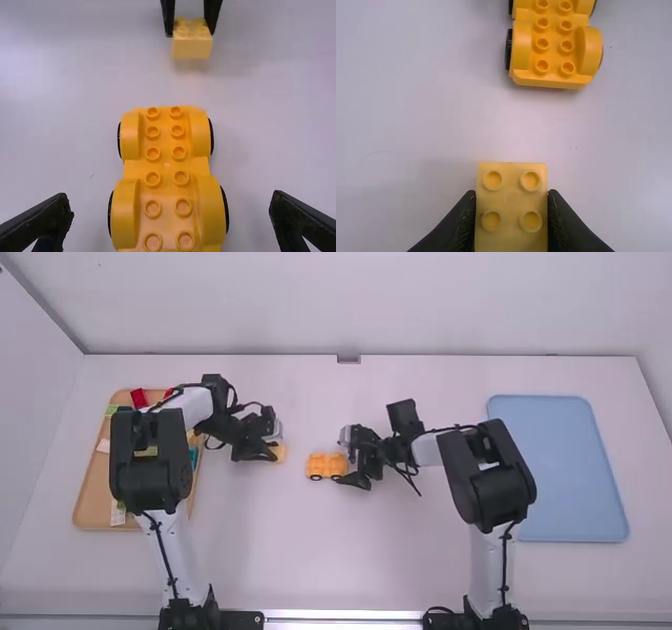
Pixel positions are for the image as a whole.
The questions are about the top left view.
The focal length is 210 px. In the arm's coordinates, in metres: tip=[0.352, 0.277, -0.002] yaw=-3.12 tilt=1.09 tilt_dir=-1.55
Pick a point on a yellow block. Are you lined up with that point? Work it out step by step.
Yellow block: at (192, 46)
Where the gripper would land if lowered vertically: (170, 212)
Gap right in the picture ≈ 0.021 m
Gap up in the picture ≈ 0.130 m
Picture right, in the arm's axes = (cos(yaw), sin(yaw)) = (cos(-3.12), sin(-3.12)) = (-1.000, -0.022)
Picture up, in the arm's axes = (-sin(yaw), cos(yaw)) = (0.022, -1.000)
Move = gap right × picture right + gap up × picture up = 0.021 × (-1.000, -0.022) + 0.130 × (0.022, -1.000) = (-0.018, -0.130) m
New position = tip + move = (0.352, 0.277) + (-0.018, -0.130) = (0.334, 0.147) m
Distance to move = √((-0.018)² + (-0.130)²) = 0.131 m
Lined up (within 0.02 m)? 0.131 ≥ 0.02, so no
